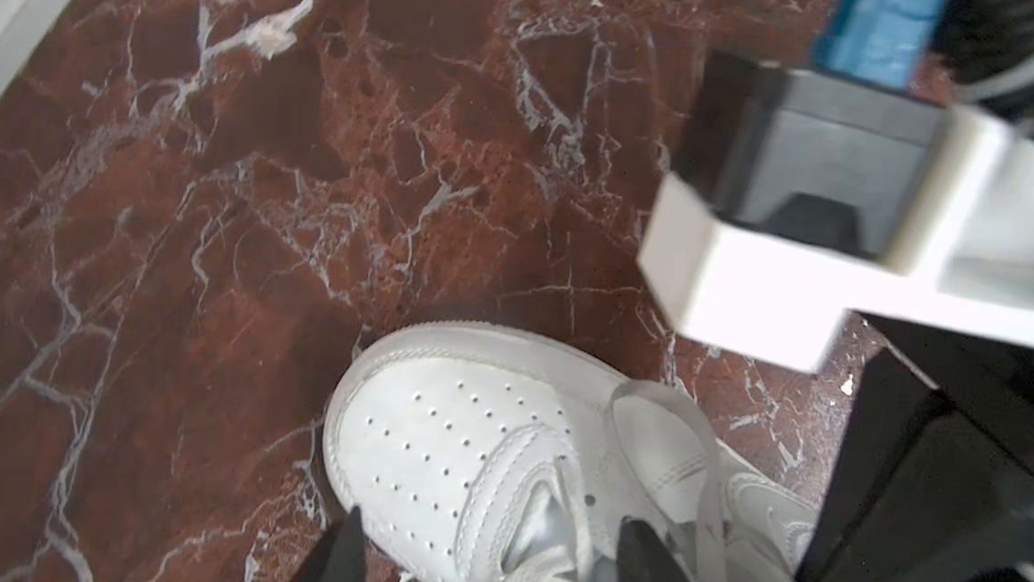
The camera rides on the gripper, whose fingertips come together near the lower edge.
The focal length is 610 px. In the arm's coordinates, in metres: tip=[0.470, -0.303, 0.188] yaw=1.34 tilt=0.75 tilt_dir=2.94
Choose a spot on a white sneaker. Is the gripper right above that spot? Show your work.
White sneaker: pixel (495, 447)
Going straight down, the gripper lands at: (491, 478)
Offset right in the image ≈ 0.002 m
Offset up in the image ≈ 0.009 m
Image right, in the arm's axes = (cos(yaw), sin(yaw)) = (cos(1.34), sin(1.34)) = (0.229, 0.973)
Image up, in the arm's axes = (-sin(yaw), cos(yaw)) = (-0.973, 0.229)
Move = offset right × image right + offset up × image up = 0.002 × (0.229, 0.973) + 0.009 × (-0.973, 0.229) = (-0.008, 0.004) m
New position = tip + move = (0.470, -0.303) + (-0.008, 0.004) = (0.462, -0.299) m
Length of the move = √((-0.008)² + 0.004²) = 0.009 m
Lined up (within 0.02 m)? 0.009 < 0.02, so yes
